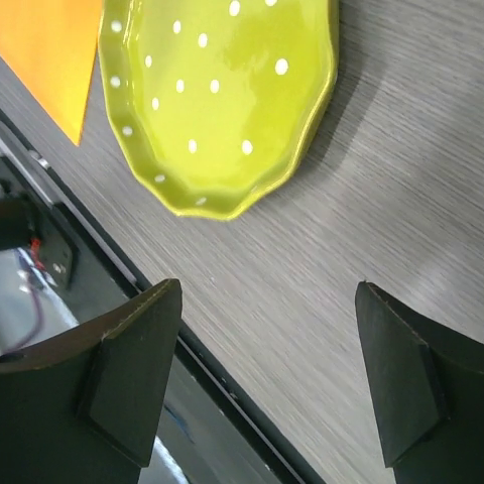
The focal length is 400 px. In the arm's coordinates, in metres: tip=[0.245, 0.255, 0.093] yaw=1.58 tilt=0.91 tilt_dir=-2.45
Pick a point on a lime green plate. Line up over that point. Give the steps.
Lime green plate: pixel (218, 86)
Spot straight below the gripper: (363, 251)
Error right in the picture ≈ -0.095 m
Error up in the picture ≈ 0.091 m
Picture right, in the arm's axes = (cos(yaw), sin(yaw)) = (cos(1.58), sin(1.58)) = (-0.009, 1.000)
Picture up, in the arm's axes = (-sin(yaw), cos(yaw)) = (-1.000, -0.009)
Move = error right × picture right + error up × picture up = -0.095 × (-0.009, 1.000) + 0.091 × (-1.000, -0.009) = (-0.090, -0.096) m
New position = tip + move = (0.245, 0.255) + (-0.090, -0.096) = (0.155, 0.159) m
Length of the move = √((-0.090)² + (-0.096)²) = 0.132 m
Lined up to begin with (within 0.02 m)? 0.132 ≥ 0.02, so no
